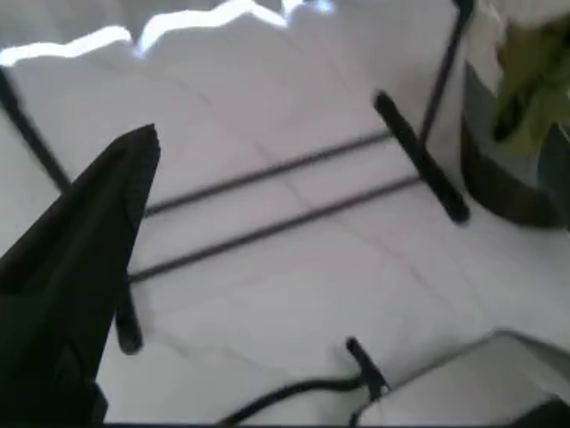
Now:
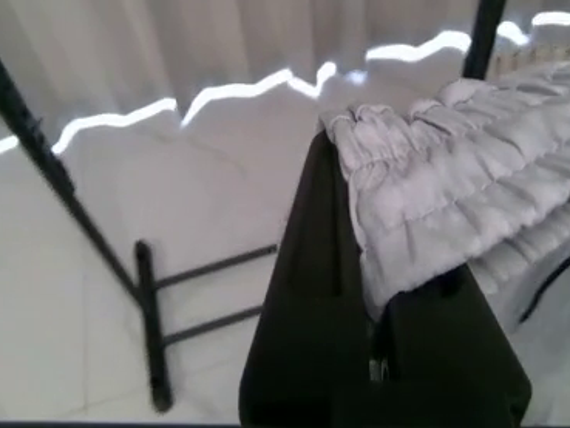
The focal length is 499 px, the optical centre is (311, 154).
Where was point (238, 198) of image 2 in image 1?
[203, 131]
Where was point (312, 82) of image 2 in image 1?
[276, 10]
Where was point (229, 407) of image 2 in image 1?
[205, 345]
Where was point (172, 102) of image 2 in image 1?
[123, 32]
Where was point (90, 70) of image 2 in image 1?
out of view
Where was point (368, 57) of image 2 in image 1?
out of view
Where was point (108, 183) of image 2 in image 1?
[55, 116]
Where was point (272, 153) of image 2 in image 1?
[238, 85]
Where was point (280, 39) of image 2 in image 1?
out of view
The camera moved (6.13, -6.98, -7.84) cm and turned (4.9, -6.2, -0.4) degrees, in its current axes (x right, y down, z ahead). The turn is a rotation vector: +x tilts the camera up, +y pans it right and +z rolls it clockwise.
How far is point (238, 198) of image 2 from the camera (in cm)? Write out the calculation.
Match in image 1: (203, 131)
Lens distortion: small
Without the rotation = (203, 131) rotated by (-4.9, 6.2, 0.4) degrees = (259, 173)
Parallax in y = 173 - 198 = -25 px
Pixels from centre = 173 - 154 = 19 px
Depth = (focal length * move down - pixels from centre * move ahead) / parallax = (499 * (-6.98) - 19 * (-7.84)) / (-25) = (-3483.02 - (-148.96)) / (-25) = -3334.06 / (-25) = 133.4 cm
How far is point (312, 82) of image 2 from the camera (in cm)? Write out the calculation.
Match in image 1: (276, 10)
Lens distortion: small
Without the rotation = (276, 10) rotated by (-4.9, 6.2, 0.4) degrees = (331, 55)
Parallax in y = 55 - 82 = -27 px
Pixels from centre = 55 - 154 = -99 px
Depth = (focal length * move down - pixels from centre * move ahead) / parallax = (499 * (-6.98) - (-99) * (-7.84)) / (-27) = (-3483.02 - 776.16) / (-27) = -4259.18 / (-27) = 157.7 cm
